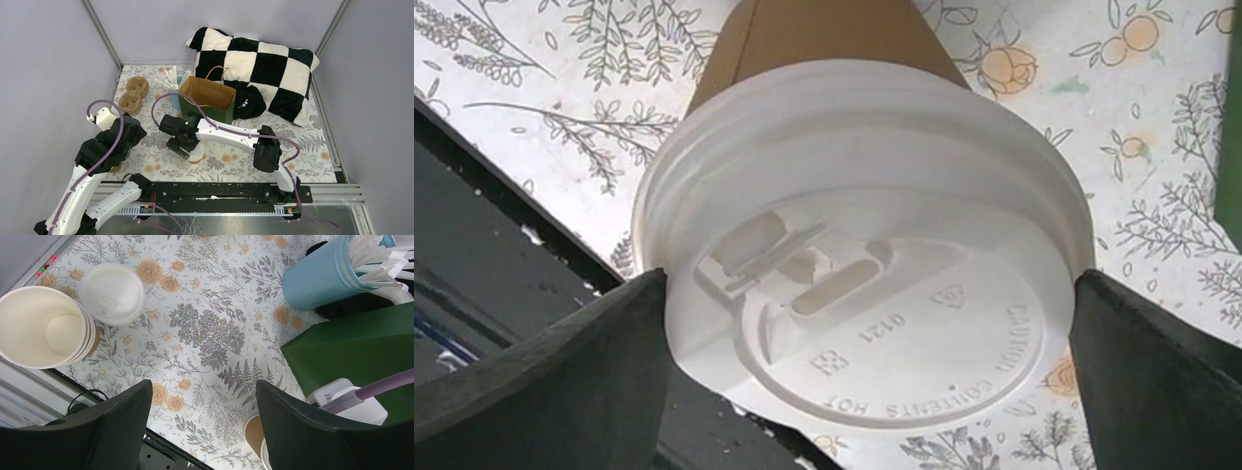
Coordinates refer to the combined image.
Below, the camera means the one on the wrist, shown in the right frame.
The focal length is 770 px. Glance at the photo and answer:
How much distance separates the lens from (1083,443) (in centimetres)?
36.2

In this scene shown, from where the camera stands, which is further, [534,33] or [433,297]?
[433,297]

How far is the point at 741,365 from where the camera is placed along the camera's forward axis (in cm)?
15.4

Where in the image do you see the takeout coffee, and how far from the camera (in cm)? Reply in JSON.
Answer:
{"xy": [870, 233], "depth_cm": 13.1}

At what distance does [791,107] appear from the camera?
13.3cm

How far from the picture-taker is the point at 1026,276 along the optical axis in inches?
5.40

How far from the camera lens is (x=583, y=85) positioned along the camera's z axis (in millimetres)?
238

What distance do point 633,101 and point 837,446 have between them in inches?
7.32

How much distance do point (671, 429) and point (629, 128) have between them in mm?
146

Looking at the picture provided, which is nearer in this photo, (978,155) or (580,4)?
(978,155)

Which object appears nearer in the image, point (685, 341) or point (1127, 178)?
point (685, 341)

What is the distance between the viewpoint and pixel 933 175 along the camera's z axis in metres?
0.13

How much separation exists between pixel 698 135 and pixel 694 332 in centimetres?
3.7

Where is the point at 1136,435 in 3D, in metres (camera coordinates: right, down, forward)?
(0.044, 0.029, 0.109)

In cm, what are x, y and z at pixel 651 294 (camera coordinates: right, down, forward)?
(-3.0, 1.0, 13.4)

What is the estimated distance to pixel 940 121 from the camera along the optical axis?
5.15 inches

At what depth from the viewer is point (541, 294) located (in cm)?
28.7
